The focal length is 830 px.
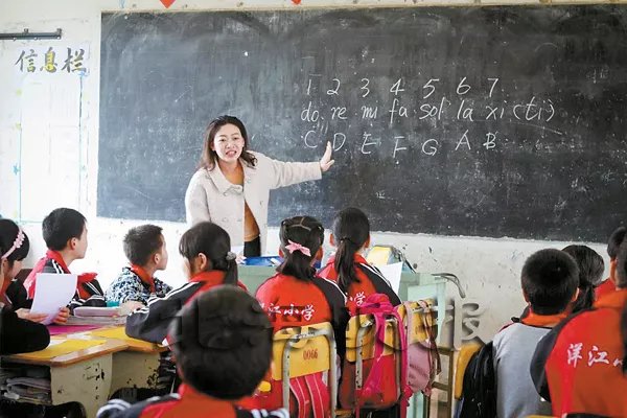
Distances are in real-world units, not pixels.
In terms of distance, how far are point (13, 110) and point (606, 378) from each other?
4.60 m

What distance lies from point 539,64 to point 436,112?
1.97ft

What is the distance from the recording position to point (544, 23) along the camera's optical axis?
440 cm

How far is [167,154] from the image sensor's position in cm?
513

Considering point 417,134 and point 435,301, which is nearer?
point 435,301

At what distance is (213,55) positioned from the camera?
5027mm

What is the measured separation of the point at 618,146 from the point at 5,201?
384cm

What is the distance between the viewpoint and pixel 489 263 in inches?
179

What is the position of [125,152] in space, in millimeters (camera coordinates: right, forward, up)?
(-1179, 5219, 358)

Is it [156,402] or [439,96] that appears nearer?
[156,402]

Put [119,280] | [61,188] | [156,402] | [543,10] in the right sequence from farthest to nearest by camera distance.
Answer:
1. [61,188]
2. [543,10]
3. [119,280]
4. [156,402]

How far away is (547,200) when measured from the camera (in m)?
4.42

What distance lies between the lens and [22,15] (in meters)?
5.49

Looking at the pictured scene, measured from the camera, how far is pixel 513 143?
14.7ft

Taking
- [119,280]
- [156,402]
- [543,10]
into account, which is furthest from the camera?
[543,10]

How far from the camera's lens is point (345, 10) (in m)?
4.74

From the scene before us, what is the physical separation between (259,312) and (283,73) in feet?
11.6

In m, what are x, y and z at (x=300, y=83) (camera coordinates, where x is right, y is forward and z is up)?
(-0.08, 4.84, 0.73)

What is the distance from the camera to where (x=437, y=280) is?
13.7 ft

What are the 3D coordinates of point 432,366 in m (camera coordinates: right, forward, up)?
(0.47, 3.26, -0.62)

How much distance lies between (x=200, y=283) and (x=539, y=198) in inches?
94.4

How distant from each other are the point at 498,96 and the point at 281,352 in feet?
8.36
